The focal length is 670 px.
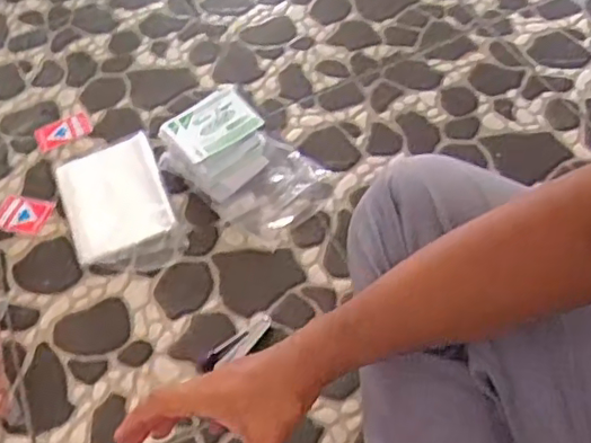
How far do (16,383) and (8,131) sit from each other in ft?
1.47

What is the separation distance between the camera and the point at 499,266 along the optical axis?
1.582 ft

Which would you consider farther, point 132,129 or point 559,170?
point 132,129

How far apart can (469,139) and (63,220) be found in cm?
57.7

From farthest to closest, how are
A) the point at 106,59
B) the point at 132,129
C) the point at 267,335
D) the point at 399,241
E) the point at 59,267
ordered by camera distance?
1. the point at 106,59
2. the point at 132,129
3. the point at 59,267
4. the point at 267,335
5. the point at 399,241

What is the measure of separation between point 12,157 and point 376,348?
2.382ft

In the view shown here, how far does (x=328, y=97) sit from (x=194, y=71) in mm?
231

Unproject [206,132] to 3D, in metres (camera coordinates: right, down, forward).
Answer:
(-0.120, -0.123, 0.925)

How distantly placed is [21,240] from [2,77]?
359 millimetres

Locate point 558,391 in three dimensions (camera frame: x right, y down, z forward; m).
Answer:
(0.208, 0.134, 0.526)

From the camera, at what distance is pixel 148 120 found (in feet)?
3.42

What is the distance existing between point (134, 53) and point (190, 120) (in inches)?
10.23

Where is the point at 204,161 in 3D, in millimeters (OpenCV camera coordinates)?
(-120, -80, 898)

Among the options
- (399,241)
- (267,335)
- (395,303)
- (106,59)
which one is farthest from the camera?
(106,59)

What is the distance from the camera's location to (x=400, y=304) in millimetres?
510

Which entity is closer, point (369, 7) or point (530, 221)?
point (530, 221)

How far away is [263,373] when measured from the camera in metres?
0.53

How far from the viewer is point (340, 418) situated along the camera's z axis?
0.74 metres

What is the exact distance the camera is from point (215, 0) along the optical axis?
119.3 cm

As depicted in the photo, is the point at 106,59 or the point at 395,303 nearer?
the point at 395,303

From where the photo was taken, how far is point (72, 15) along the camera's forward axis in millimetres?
1217

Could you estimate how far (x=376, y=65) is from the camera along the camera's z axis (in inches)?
40.85

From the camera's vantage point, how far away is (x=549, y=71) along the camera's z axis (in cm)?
97.0
